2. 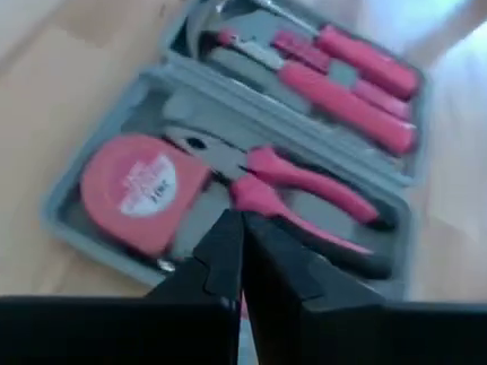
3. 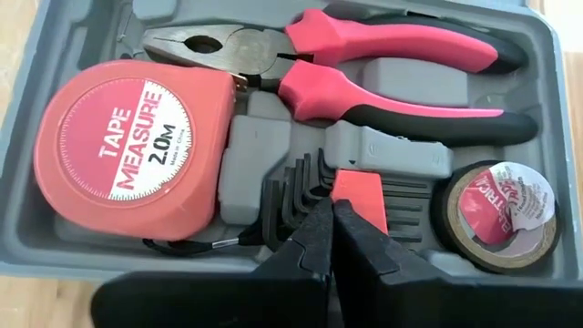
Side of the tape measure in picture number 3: left.
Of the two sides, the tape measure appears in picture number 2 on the left.
